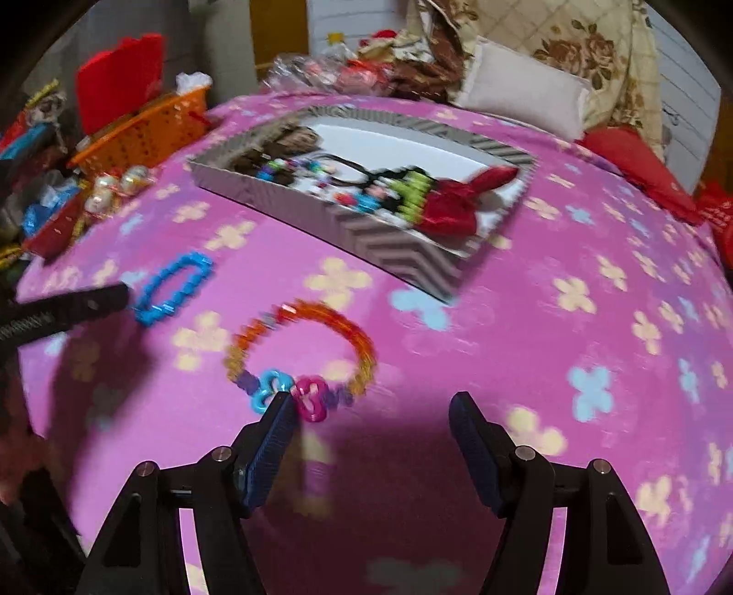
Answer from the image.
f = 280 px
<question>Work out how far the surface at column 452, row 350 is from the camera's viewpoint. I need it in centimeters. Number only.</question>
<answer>14.2</answer>
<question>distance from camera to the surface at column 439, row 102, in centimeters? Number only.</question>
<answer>65.8</answer>
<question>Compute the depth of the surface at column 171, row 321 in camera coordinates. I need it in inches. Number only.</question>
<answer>6.1</answer>
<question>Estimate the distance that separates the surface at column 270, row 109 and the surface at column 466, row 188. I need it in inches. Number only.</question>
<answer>23.5</answer>
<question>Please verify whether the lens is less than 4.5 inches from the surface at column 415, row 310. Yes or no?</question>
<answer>no</answer>
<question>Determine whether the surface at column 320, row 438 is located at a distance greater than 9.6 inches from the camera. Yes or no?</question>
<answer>no</answer>
